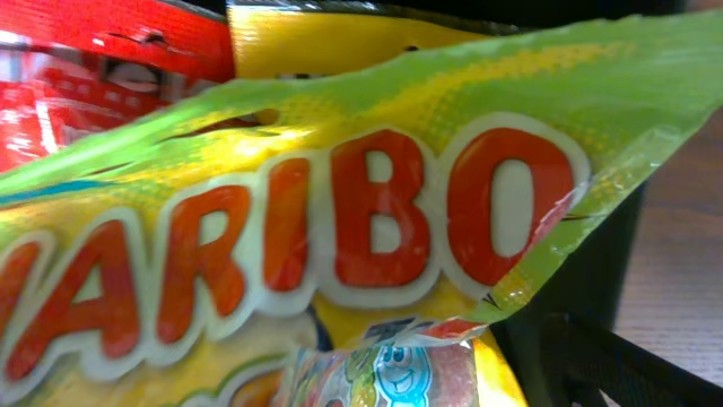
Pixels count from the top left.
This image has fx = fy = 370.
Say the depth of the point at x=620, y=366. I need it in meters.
Approx. 0.066 m
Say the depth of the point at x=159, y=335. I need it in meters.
Approx. 0.066 m
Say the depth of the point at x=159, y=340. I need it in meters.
Approx. 0.066 m
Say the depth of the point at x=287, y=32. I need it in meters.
Approx. 0.119 m
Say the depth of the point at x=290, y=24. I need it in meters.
Approx. 0.118 m
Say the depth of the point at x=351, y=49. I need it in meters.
Approx. 0.121 m
